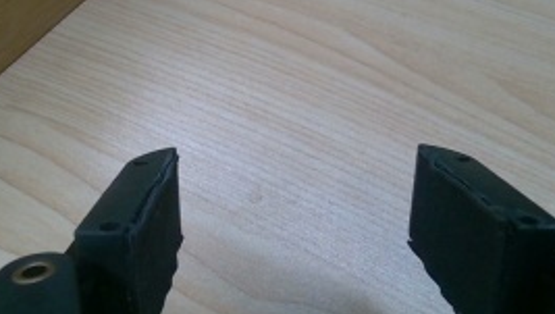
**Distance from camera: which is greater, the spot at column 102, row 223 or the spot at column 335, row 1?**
The spot at column 335, row 1.

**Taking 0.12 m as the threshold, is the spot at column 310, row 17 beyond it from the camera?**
Yes.

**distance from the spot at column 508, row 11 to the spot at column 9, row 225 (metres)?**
0.207 m.

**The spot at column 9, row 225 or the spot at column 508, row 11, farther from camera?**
The spot at column 508, row 11.

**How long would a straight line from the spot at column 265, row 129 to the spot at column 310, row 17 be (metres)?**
0.062 m.

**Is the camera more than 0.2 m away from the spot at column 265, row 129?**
No.

